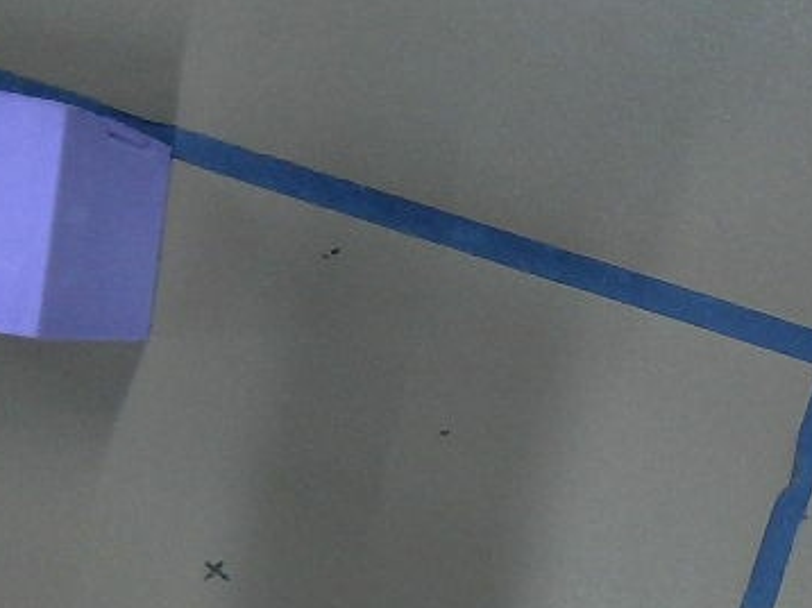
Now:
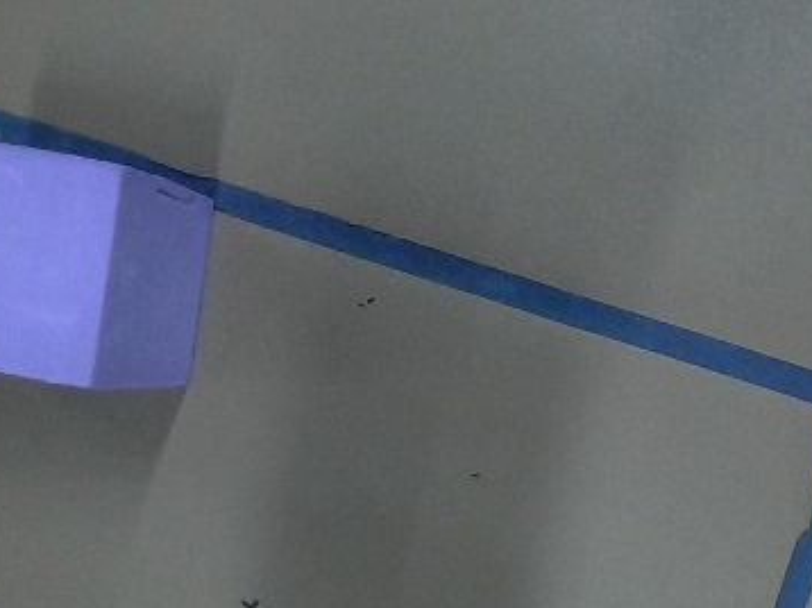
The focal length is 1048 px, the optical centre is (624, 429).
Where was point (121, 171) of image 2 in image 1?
[67, 111]
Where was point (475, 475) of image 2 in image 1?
[444, 432]
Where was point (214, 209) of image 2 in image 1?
[172, 157]
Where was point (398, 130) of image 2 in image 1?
[361, 73]
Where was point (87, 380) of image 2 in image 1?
[33, 329]
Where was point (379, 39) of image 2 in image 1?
out of view
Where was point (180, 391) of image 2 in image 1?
[139, 346]
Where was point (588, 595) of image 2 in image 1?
[562, 555]
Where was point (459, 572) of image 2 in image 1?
[428, 532]
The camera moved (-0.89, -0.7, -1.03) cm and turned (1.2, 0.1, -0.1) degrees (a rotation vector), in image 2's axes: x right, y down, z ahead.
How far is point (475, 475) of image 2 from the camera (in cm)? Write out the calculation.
In image 1: (444, 432)
Lens distortion: small
Without the rotation = (444, 432) rotated by (-1.2, -0.1, 0.1) degrees = (442, 454)
Shift in x = 442 - 475 = -33 px
Pixels from centre = 442 - 624 = -182 px
Depth = (focal length * move right - pixels from centre * move ahead) / shift = (1048 * (-0.89) - (-182) * (-1.03)) / (-33) = (-932.72 - 187.46) / (-33) = -1120.18 / (-33) = 33.9 cm
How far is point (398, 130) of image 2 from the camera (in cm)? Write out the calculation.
In image 1: (361, 73)
Lens distortion: small
Without the rotation = (361, 73) rotated by (-1.2, -0.1, 0.1) degrees = (361, 97)
Shift in x = 361 - 398 = -37 px
Pixels from centre = 361 - 624 = -263 px
Depth = (focal length * move right - pixels from centre * move ahead) / shift = (1048 * (-0.89) - (-263) * (-1.03)) / (-37) = (-932.72 - 270.89) / (-37) = -1203.61 / (-37) = 32.5 cm
